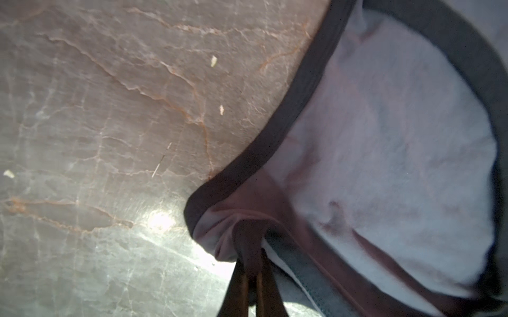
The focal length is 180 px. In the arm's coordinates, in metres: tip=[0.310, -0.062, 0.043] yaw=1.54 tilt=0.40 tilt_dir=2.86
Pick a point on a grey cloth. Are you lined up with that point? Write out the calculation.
Grey cloth: at (385, 137)
Spot straight below the gripper: (248, 229)
Offset right in the picture: about 0.098 m
Offset up in the picture: about 0.060 m
Picture right, in the arm's axes = (cos(yaw), sin(yaw)) = (cos(1.54), sin(1.54)) = (0.031, 1.000)
Picture up, in the arm's axes = (-sin(yaw), cos(yaw)) = (-1.000, 0.031)
Move = offset right * picture right + offset up * picture up = 0.098 * (0.031, 1.000) + 0.060 * (-1.000, 0.031) = (-0.057, 0.100) m
Goal = tip + move = (0.310, -0.062) + (-0.057, 0.100) = (0.253, 0.038) m
Length of the move = sqrt((-0.057)^2 + 0.100^2) = 0.115 m
Lined up (within 0.02 m)? 0.115 >= 0.02, so no
